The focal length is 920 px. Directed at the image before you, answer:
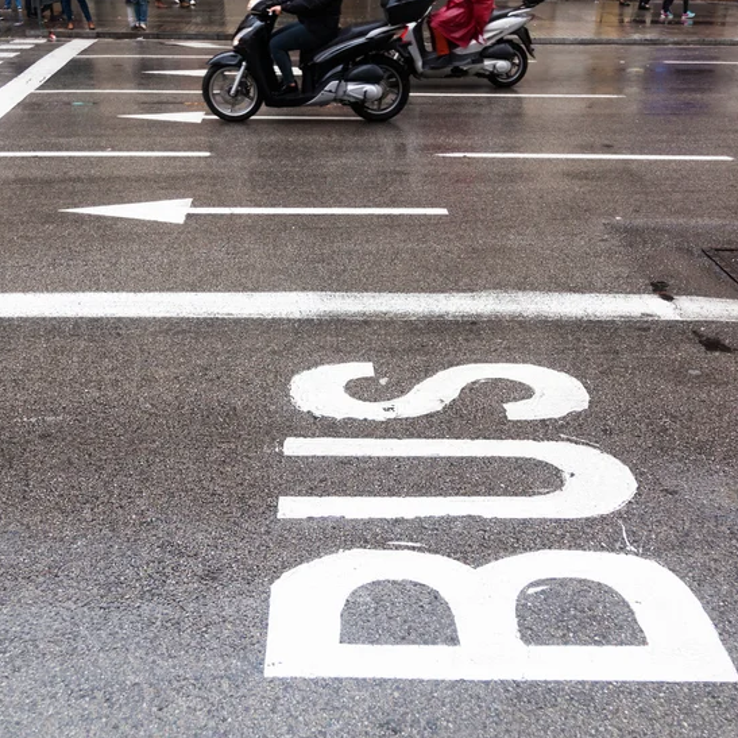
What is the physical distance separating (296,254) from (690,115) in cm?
714

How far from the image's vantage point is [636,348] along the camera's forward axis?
514 centimetres

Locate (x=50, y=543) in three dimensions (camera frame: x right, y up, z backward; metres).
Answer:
(-1.20, -0.66, -3.45)

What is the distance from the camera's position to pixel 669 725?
2722mm

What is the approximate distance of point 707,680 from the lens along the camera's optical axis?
2885 millimetres

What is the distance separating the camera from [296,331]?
17.4 feet

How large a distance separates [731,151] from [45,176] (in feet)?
22.6

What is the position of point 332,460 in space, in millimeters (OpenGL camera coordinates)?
(-160, -402, -4020)

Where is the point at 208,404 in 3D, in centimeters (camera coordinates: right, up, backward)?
(-79, -17, -448)

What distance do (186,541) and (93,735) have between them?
927 millimetres

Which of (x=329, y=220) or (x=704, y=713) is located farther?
(x=329, y=220)

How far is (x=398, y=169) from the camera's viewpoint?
28.6 feet

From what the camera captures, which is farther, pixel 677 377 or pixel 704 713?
pixel 677 377

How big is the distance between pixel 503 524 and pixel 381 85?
759cm

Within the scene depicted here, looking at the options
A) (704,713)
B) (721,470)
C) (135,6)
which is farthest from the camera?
(135,6)

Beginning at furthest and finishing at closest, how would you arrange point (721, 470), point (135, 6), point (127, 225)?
1. point (135, 6)
2. point (127, 225)
3. point (721, 470)

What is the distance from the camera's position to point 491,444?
4.14 meters

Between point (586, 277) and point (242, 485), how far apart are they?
10.6ft

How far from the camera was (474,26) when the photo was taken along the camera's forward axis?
12.1 m

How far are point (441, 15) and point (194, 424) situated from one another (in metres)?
9.35

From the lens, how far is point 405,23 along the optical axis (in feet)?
33.2

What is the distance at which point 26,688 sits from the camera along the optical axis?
2807mm

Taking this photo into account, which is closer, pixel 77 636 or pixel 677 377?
pixel 77 636
